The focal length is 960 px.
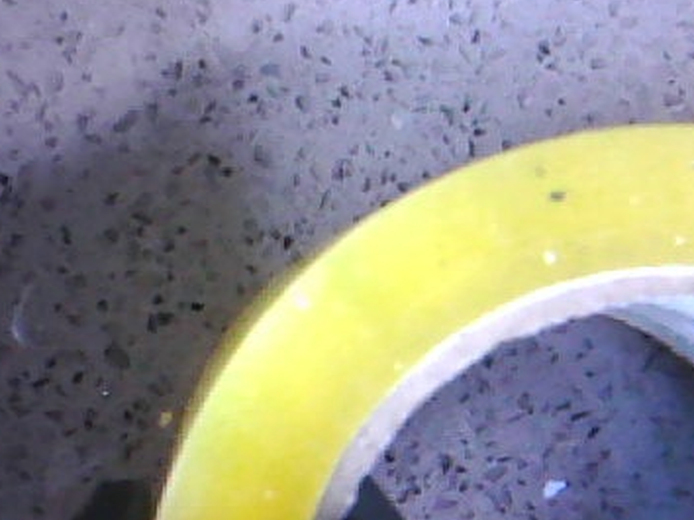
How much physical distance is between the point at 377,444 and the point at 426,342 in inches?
0.42

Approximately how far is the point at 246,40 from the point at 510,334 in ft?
0.234

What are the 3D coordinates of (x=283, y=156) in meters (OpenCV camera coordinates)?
(-0.010, -0.016, 0.144)

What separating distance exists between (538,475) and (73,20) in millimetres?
97

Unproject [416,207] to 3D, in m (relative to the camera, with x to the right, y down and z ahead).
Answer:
(0.007, -0.005, 0.093)

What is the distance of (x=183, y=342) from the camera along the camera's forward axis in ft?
0.463

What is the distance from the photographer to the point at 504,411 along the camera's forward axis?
0.148 m

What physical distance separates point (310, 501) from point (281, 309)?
0.060ft

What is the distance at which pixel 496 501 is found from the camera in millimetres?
147

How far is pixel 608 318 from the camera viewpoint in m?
0.150

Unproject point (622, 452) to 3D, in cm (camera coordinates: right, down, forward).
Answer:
(4.1, 2.9, 15.0)

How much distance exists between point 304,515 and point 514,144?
0.260 feet

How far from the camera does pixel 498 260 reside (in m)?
0.093

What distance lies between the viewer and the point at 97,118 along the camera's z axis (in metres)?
0.140

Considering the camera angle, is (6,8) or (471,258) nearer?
(471,258)

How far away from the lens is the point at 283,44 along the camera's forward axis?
0.145 meters

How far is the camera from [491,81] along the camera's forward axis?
5.92 inches

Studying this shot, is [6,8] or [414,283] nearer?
[414,283]

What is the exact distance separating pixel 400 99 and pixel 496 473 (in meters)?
0.058

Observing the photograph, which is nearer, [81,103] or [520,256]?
[520,256]

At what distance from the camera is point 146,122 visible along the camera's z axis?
0.141 meters
